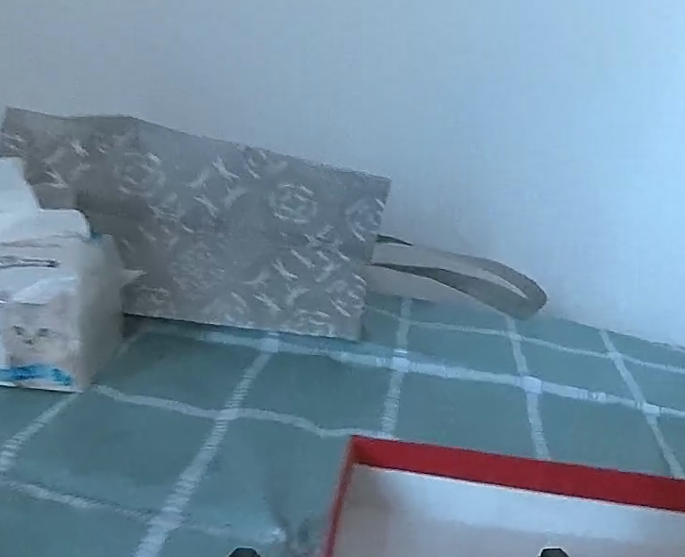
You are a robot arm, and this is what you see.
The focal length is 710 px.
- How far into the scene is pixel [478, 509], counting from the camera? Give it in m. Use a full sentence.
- Relative to the camera, pixel [478, 509] sits at a depth of 0.301m.
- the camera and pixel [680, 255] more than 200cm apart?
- No
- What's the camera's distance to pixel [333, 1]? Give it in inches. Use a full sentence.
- The distance between the lens and pixel [333, 1] is 28.5in.
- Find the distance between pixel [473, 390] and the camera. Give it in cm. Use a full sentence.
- The distance from the camera to pixel [473, 390] is 44.9cm.
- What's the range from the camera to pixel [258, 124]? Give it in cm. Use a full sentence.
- Pixel [258, 124] lies at roughly 76.3cm from the camera.
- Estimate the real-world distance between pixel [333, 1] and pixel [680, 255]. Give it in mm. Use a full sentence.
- distance from pixel [333, 1] to pixel [680, 255] is roughly 481mm
